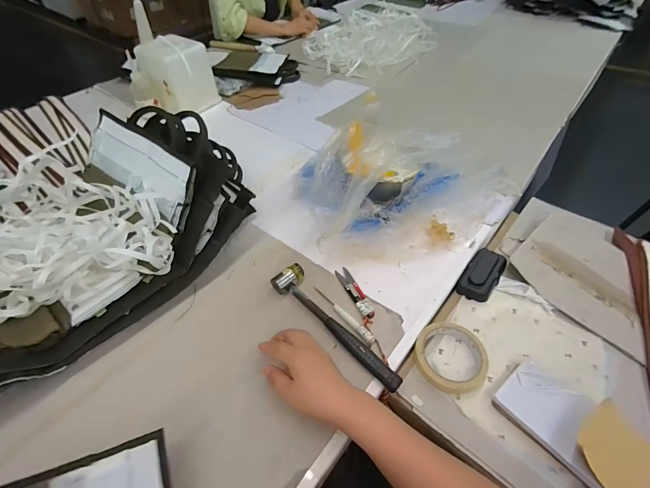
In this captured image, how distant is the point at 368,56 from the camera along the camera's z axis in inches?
48.23

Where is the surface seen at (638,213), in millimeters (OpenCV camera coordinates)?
(1269, -123, 1339)

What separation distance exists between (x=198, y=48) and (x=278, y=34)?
62.3 cm

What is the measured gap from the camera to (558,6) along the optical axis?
5.368ft

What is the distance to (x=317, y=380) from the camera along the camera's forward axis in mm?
374

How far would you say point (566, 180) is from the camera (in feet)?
6.478

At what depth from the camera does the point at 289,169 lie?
757 mm

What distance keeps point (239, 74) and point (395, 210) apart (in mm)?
760

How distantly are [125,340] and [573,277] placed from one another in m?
0.704

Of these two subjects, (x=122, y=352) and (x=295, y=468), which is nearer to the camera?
(x=295, y=468)

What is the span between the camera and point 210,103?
0.958 meters

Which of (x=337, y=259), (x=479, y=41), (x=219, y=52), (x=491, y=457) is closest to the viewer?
(x=491, y=457)

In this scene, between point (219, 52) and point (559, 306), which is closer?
point (559, 306)

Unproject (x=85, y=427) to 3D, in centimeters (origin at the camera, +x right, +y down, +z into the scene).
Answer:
(-29.9, 22.8, 41.3)

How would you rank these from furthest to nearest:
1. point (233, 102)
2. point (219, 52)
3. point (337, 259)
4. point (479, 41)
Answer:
point (479, 41)
point (219, 52)
point (233, 102)
point (337, 259)

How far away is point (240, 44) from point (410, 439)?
148.4cm

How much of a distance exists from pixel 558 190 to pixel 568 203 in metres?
0.194

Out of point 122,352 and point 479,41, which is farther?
point 479,41

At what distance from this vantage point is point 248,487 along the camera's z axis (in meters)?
0.354

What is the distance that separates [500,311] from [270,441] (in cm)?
38.5

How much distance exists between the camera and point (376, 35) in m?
1.213

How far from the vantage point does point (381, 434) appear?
33.8cm

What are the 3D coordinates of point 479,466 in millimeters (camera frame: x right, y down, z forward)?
(180, 260, 387)
